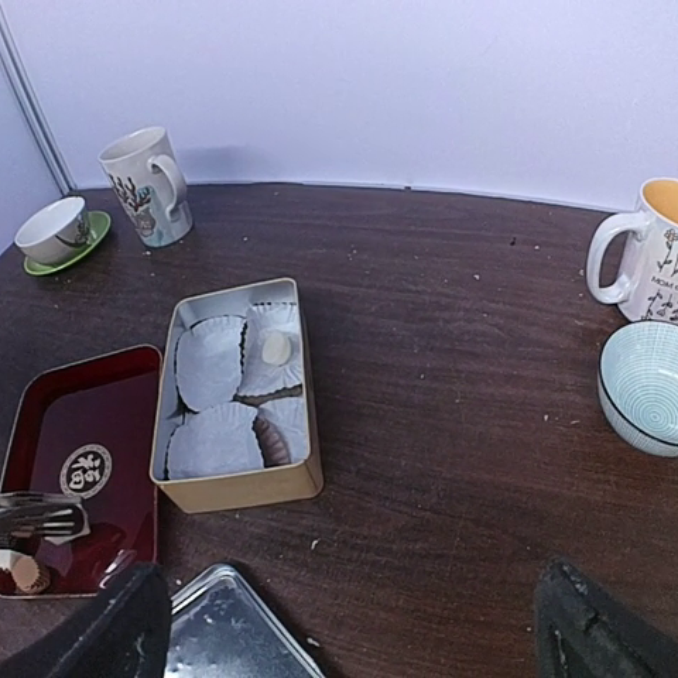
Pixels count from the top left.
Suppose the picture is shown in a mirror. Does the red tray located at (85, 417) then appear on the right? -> yes
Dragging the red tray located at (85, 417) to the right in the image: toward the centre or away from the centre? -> toward the centre
